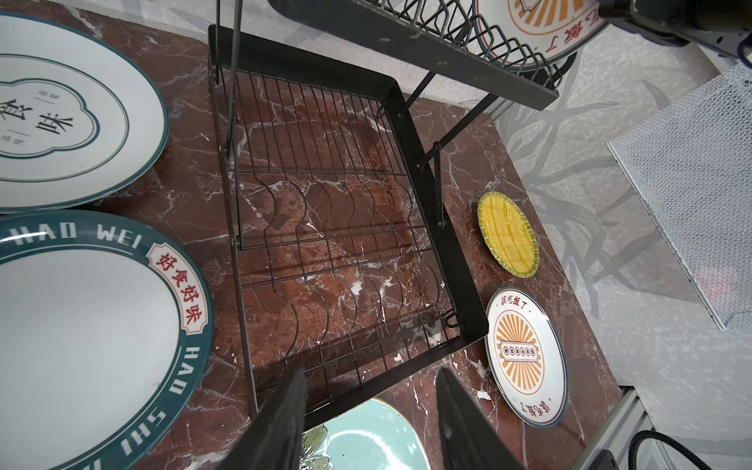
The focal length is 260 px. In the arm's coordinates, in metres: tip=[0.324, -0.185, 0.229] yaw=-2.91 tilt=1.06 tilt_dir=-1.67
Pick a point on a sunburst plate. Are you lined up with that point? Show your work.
Sunburst plate: at (541, 24)
Going straight down, the gripper lands at: (266, 387)
Gap right in the image ~ 0.140 m
Gap up in the image ~ 0.267 m
Image right, in the arm's axes = (cos(yaw), sin(yaw)) = (cos(-2.91), sin(-2.91)) = (-0.973, -0.230)
Image up, in the arm's axes = (-sin(yaw), cos(yaw)) = (0.230, -0.973)
Move = gap right * image right + gap up * image up = 0.140 * (-0.973, -0.230) + 0.267 * (0.230, -0.973) = (-0.075, -0.292) m
Goal = tip + move = (0.324, -0.185) + (-0.075, -0.292) = (0.249, -0.477) m
Length of the move = sqrt((-0.075)**2 + (-0.292)**2) = 0.301 m
Lined up (within 0.02 m)? 0.301 >= 0.02, so no
